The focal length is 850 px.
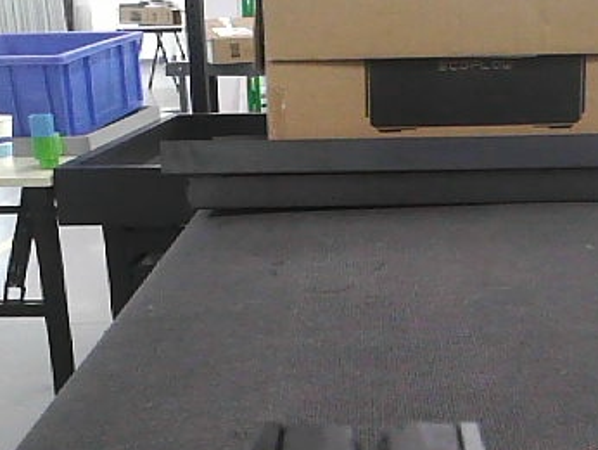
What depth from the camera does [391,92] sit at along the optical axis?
1038mm

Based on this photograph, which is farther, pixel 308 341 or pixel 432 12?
pixel 432 12

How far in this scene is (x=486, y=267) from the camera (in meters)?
0.747

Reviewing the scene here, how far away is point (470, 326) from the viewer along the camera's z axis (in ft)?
2.031

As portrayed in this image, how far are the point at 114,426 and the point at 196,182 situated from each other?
0.495 meters

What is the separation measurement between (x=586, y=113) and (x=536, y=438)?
66.4cm

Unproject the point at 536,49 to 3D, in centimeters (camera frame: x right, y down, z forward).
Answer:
(28.5, -21.0, 100.8)

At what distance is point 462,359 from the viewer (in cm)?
56.6

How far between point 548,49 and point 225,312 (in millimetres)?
562

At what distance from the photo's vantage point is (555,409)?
19.25 inches

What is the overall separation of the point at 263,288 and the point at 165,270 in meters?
0.105

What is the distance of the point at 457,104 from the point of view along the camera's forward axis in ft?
3.380

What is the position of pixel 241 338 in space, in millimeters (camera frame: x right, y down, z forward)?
(-42, 82, 621)

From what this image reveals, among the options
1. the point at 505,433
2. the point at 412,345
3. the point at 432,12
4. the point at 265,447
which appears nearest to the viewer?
the point at 265,447

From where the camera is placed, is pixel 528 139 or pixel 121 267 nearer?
pixel 528 139

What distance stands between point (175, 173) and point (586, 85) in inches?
19.83

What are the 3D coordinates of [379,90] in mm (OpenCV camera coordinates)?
(99, -164, 1038)

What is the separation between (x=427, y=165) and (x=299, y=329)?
373 mm

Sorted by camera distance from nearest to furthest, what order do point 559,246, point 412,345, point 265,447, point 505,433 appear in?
point 265,447, point 505,433, point 412,345, point 559,246

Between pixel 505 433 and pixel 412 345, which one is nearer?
pixel 505 433

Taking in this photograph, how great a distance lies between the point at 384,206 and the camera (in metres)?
0.951

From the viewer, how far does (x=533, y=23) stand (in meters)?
1.004

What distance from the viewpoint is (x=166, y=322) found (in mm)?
658
